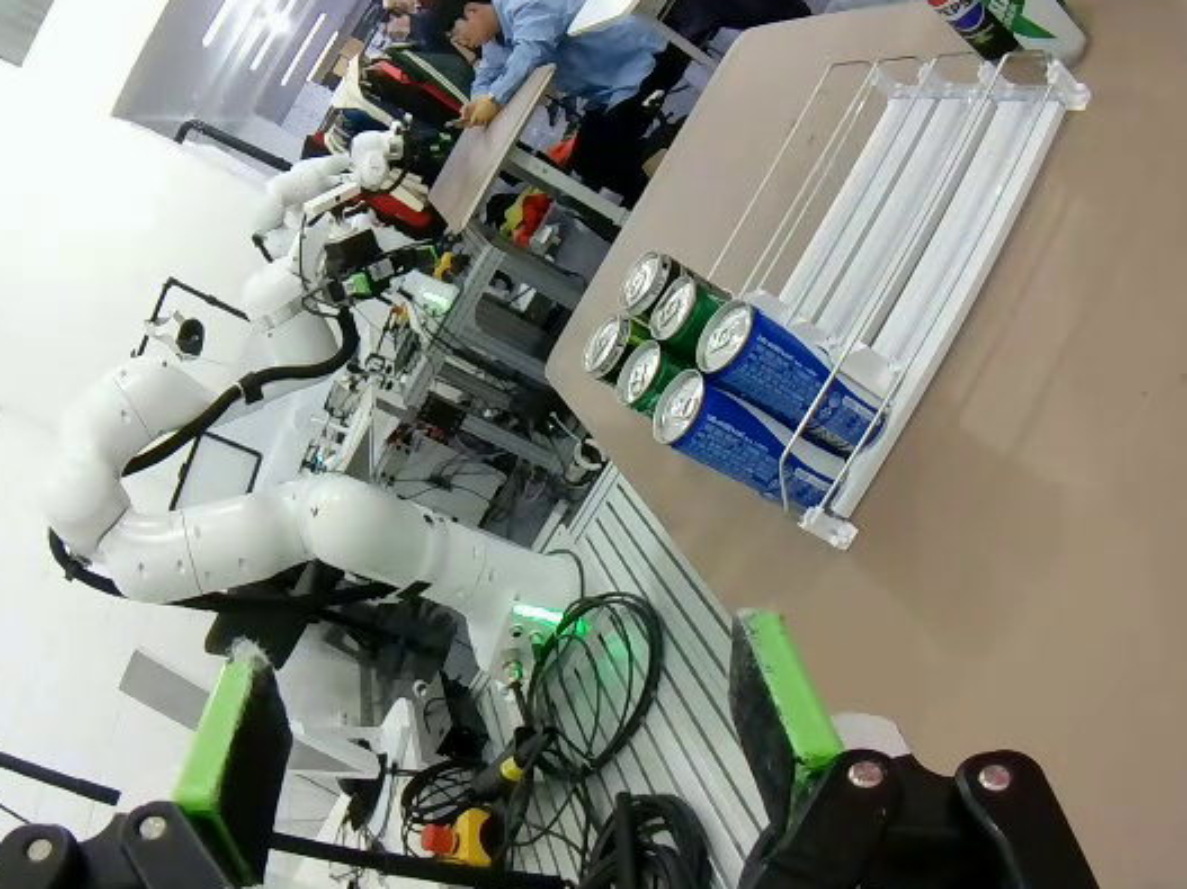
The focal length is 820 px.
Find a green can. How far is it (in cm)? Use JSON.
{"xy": [690, 302], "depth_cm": 56.7}
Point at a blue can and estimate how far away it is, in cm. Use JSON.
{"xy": [701, 419], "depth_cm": 49.5}
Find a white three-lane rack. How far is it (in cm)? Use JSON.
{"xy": [875, 262], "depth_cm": 61.4}
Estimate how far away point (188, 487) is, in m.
1.282
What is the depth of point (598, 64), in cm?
265.0
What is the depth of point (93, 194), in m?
3.899
